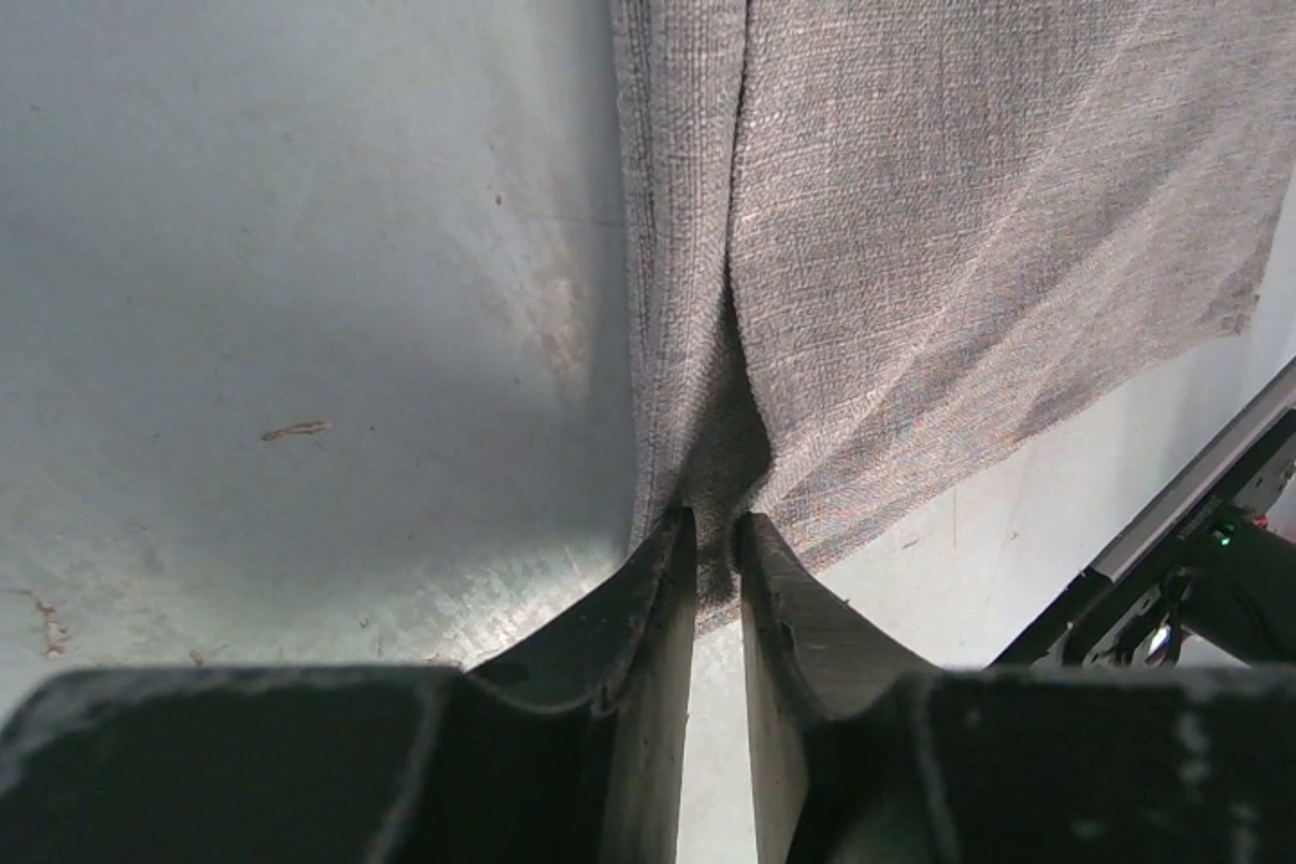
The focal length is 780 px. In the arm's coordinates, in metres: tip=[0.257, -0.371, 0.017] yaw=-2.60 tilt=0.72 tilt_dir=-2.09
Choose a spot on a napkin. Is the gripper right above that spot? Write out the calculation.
Napkin: at (994, 216)
Where the gripper would land: (704, 524)
Offset right in the picture ≈ 0.071 m
Offset up in the picture ≈ 0.048 m
Picture right, in the arm's axes = (cos(yaw), sin(yaw)) = (cos(-2.60), sin(-2.60)) = (-0.857, -0.516)
Picture up, in the arm's axes = (-sin(yaw), cos(yaw)) = (0.516, -0.857)
Move = offset right * picture right + offset up * picture up = 0.071 * (-0.857, -0.516) + 0.048 * (0.516, -0.857) = (-0.036, -0.078) m
Goal = tip + move = (0.257, -0.371) + (-0.036, -0.078) = (0.221, -0.449) m
Distance to move = sqrt((-0.036)^2 + (-0.078)^2) = 0.086 m
Lined up (within 0.02 m)? 0.086 >= 0.02, so no
